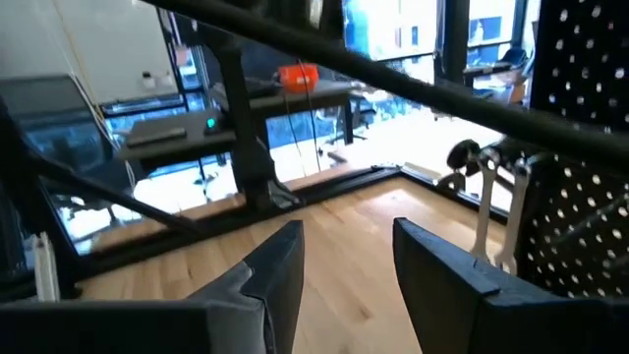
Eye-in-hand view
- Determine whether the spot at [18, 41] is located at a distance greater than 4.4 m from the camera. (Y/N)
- N
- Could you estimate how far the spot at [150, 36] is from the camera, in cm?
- 229.6 cm
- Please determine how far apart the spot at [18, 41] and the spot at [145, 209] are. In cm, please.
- 233.1 cm
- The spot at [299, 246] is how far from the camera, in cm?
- 9.1 cm
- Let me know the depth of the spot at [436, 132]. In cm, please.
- 148.0 cm
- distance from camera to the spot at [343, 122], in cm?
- 278.9 cm
